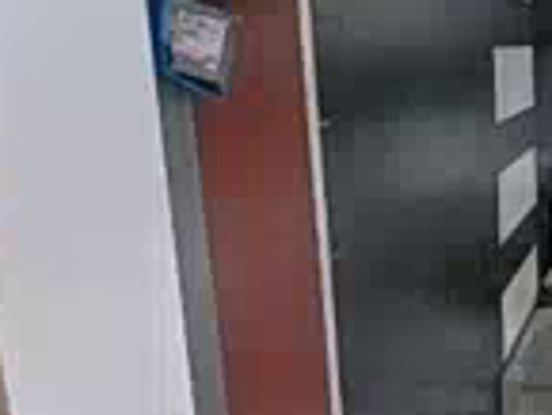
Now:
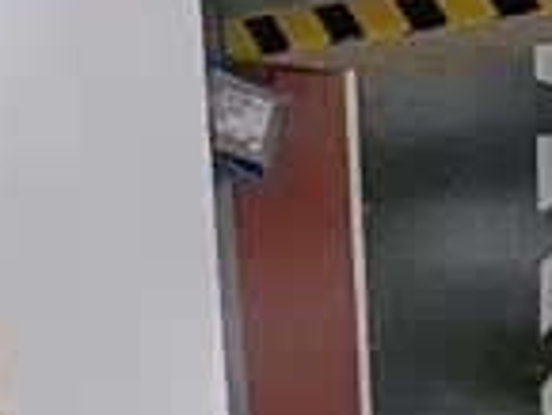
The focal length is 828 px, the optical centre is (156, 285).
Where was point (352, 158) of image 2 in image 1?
[308, 75]
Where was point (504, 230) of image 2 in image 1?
[461, 142]
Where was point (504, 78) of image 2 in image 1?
out of view
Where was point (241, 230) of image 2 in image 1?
[203, 148]
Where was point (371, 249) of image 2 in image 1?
[329, 163]
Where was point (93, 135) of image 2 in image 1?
[59, 44]
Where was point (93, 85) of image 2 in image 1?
[57, 7]
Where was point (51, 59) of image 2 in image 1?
out of view
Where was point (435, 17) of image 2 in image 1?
out of view
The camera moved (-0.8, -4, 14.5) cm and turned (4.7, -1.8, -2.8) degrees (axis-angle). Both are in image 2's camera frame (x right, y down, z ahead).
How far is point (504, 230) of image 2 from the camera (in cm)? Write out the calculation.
Match in image 1: (461, 142)
Lens distortion: small
With the camera's turn undone = (461, 142) rotated by (-4.7, 1.8, 2.8) degrees = (493, 225)
Parallax in x = 493 − 504 = -11 px
Pixels from centre = 493 − 156 = 337 px
Depth = (focal length × move right − pixels from centre × move ahead) / parallax = (828 × (-0.8) − 337 × 14.5) / (-11) = (-662.4 − 4886.5) / (-11) = -5548.9 / (-11) = 504.4 cm
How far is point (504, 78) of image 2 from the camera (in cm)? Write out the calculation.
Match in image 1: out of view, so can't triangulate
Depth ≈ 501.3 cm
